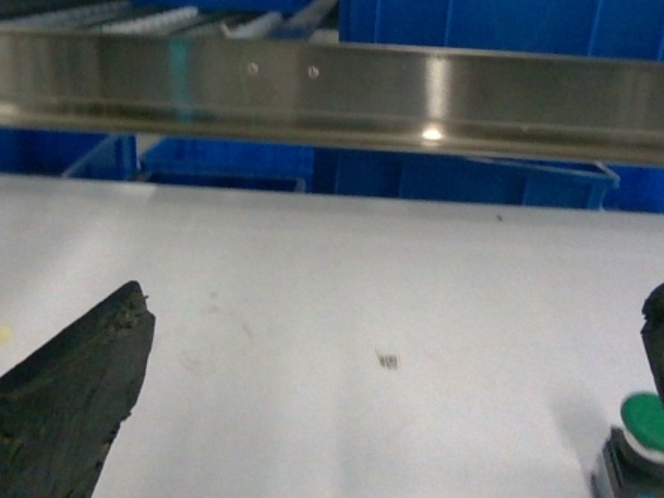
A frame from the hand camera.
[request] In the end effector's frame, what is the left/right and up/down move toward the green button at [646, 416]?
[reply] Move 15.2 centimetres to the right and 19.9 centimetres down.
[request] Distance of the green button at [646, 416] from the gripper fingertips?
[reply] Something like 28.2 centimetres.
